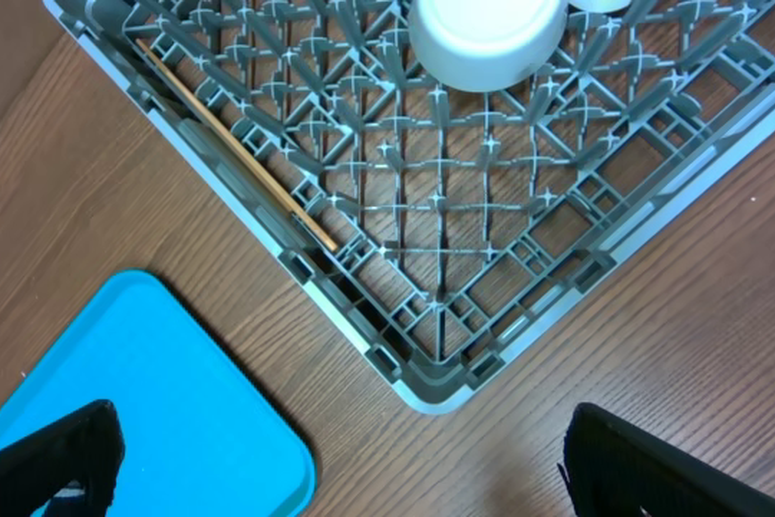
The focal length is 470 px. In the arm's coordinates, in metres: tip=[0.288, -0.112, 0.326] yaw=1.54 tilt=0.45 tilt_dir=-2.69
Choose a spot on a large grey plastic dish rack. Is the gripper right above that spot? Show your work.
Large grey plastic dish rack: pixel (439, 336)
Where the gripper would land: (423, 286)
Offset right in the image ≈ 0.014 m
Offset up in the image ≈ -0.043 m
Image right, in the arm's axes = (cos(yaw), sin(yaw)) = (cos(1.54), sin(1.54)) = (0.031, 1.000)
Image up, in the arm's axes = (-sin(yaw), cos(yaw)) = (-1.000, 0.031)
Move = offset right × image right + offset up × image up = 0.014 × (0.031, 1.000) + (-0.043) × (-1.000, 0.031) = (0.043, 0.013) m
Target = tip + move = (0.288, -0.112) + (0.043, 0.013) = (0.331, -0.099) m
Distance to move = √(0.043² + 0.013²) = 0.045 m
Lined up (within 0.02 m)? 0.045 ≥ 0.02, so no
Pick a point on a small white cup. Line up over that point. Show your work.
Small white cup: pixel (481, 40)
Where the gripper would land: (423, 286)
Offset right in the image ≈ 0.041 m
Offset up in the image ≈ 0.175 m
Image right, in the arm's axes = (cos(yaw), sin(yaw)) = (cos(1.54), sin(1.54)) = (0.031, 1.000)
Image up, in the arm's axes = (-sin(yaw), cos(yaw)) = (-1.000, 0.031)
Move = offset right × image right + offset up × image up = 0.041 × (0.031, 1.000) + 0.175 × (-1.000, 0.031) = (-0.174, 0.046) m
Target = tip + move = (0.288, -0.112) + (-0.174, 0.046) = (0.114, -0.066) m
Distance to move = √((-0.174)² + 0.046²) = 0.180 m
Lined up to begin with (within 0.02 m)? 0.180 ≥ 0.02, so no
